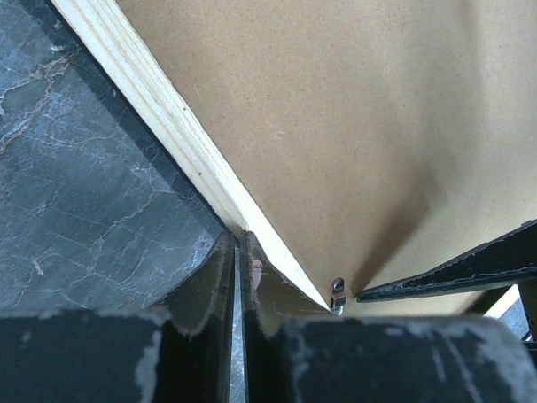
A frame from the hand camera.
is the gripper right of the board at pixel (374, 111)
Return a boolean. false
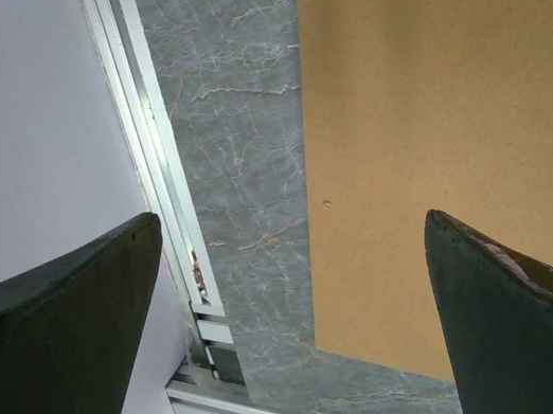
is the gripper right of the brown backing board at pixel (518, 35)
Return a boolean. false
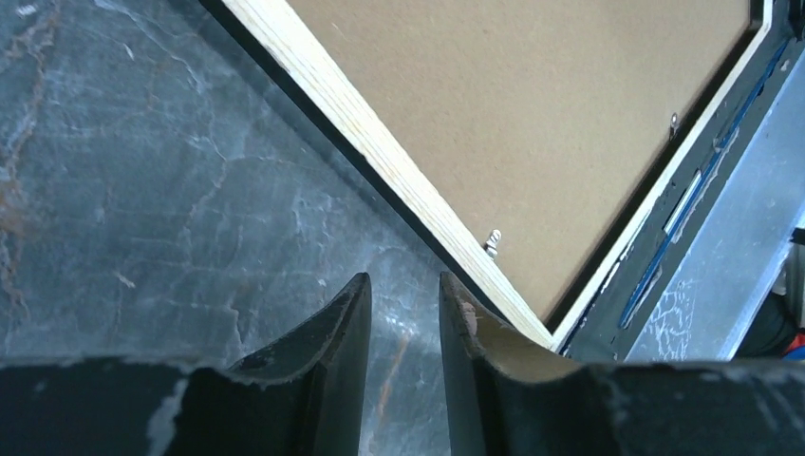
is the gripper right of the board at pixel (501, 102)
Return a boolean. false
